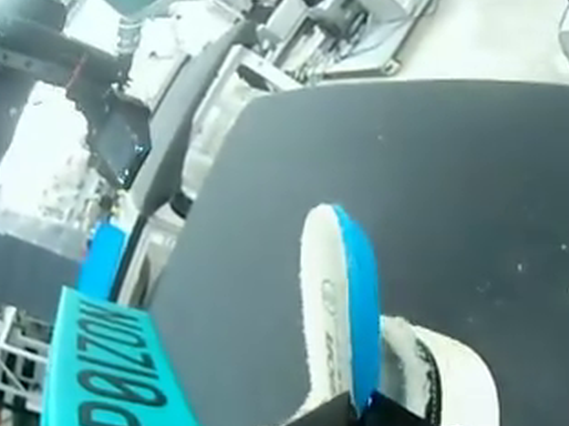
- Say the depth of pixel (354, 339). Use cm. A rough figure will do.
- 10 centimetres from the camera.
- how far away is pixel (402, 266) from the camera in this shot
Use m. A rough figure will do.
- About 0.22 metres.
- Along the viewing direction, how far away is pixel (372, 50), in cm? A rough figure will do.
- About 175 centimetres from the camera.
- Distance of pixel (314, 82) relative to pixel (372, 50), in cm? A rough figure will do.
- Just about 58 centimetres.
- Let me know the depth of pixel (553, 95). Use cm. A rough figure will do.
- Somewhere near 18 centimetres.
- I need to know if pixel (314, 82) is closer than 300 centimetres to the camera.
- yes
